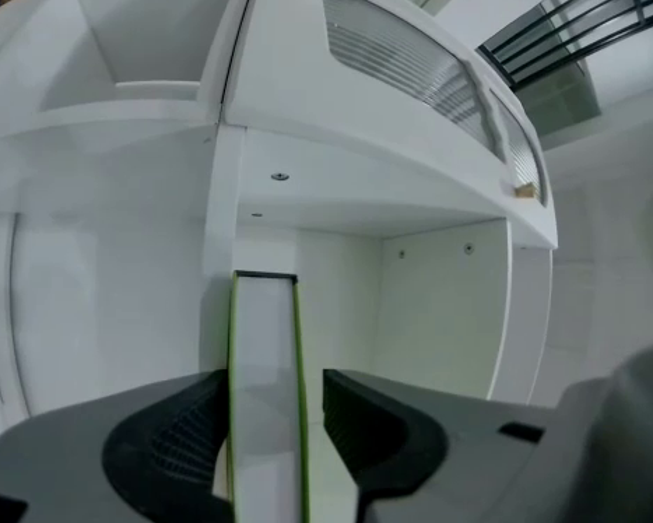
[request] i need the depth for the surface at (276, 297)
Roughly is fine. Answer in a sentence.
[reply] Relative to the camera, the surface at (276, 297) sits at a depth of 9 cm.
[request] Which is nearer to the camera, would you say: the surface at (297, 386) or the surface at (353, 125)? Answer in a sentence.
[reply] Of the surface at (297, 386) and the surface at (353, 125), nearest the camera position is the surface at (297, 386).
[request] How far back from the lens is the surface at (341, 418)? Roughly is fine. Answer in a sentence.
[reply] The scene depth at the surface at (341, 418) is 8 cm.
